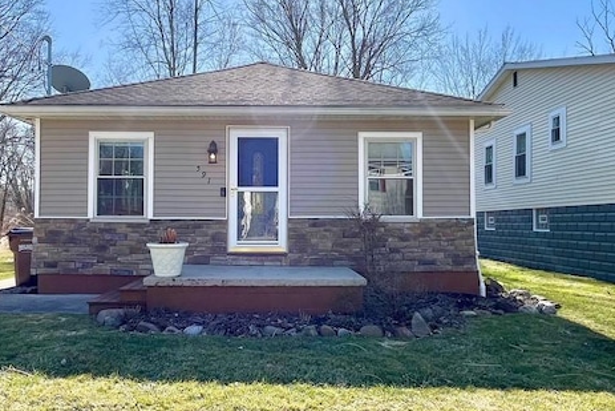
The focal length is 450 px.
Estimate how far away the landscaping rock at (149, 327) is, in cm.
481.8
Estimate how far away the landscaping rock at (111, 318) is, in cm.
500.4
